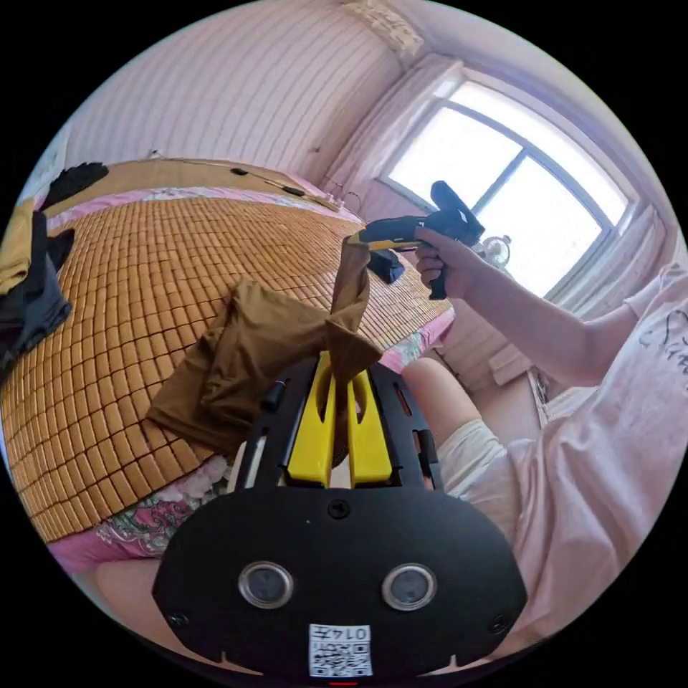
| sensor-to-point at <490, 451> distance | 25 centimeters |
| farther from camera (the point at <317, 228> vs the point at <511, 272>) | the point at <511, 272> |
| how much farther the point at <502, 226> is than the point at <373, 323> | 67 centimeters |
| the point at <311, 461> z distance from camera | 6 centimeters |
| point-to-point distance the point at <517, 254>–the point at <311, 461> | 195 centimeters |
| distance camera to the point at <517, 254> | 117 centimeters |
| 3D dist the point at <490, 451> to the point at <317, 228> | 90 centimeters |
